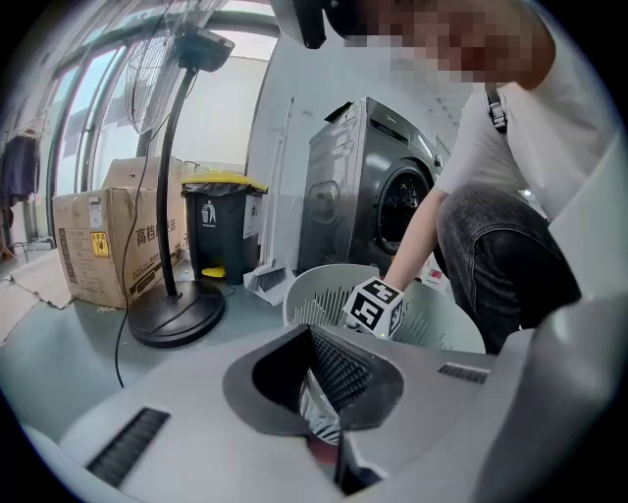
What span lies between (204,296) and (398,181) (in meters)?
0.844

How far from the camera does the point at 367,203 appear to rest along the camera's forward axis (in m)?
0.417

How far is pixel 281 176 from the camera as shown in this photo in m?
0.591

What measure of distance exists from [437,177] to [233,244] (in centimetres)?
97.1

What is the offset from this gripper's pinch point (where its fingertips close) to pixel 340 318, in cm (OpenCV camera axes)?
(6.5, 11.7, 23.9)

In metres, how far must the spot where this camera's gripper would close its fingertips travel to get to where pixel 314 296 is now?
0.198

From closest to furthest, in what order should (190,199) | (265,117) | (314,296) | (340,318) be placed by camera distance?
(314,296)
(340,318)
(190,199)
(265,117)

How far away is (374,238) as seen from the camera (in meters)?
0.470

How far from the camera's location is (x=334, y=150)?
507 mm

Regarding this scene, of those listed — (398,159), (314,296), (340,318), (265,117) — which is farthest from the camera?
(265,117)

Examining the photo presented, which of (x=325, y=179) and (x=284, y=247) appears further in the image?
(x=284, y=247)

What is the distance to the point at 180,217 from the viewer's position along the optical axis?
76.6cm

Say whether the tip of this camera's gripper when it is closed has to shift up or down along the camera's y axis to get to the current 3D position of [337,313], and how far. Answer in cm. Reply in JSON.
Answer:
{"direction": "down", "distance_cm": 10.2}

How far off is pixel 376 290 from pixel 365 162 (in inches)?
13.86

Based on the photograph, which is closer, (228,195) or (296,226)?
(228,195)

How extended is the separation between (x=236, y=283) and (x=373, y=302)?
0.665 metres

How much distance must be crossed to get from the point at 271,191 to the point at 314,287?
505mm

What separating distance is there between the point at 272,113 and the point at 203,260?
3.382ft

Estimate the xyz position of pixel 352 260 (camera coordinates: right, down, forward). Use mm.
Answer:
(132, 33, 459)

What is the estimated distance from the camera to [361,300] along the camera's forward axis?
0.766 ft

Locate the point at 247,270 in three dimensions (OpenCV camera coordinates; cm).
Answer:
(-33.0, 10.6, 74.0)

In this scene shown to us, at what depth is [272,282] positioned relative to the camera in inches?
27.63

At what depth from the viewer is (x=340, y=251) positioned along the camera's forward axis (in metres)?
0.481

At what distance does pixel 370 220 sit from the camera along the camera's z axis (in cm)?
44.0

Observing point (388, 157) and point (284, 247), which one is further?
point (284, 247)

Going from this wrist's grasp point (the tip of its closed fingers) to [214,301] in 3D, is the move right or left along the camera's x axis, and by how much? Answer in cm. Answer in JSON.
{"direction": "left", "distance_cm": 37.6}

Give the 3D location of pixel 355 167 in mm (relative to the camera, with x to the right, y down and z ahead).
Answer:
(134, -248, 402)
